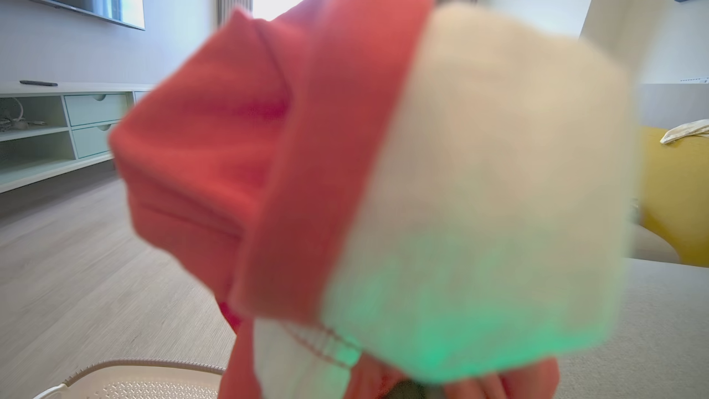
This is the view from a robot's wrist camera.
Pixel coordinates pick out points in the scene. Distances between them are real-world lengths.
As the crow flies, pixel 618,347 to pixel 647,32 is 2009mm.
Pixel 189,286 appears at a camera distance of 841mm.
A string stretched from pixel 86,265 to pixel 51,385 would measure 465mm.
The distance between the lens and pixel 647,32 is 1398mm.
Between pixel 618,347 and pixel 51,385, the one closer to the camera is pixel 618,347.
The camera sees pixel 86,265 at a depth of 874mm.
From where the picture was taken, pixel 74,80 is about 1488mm away.
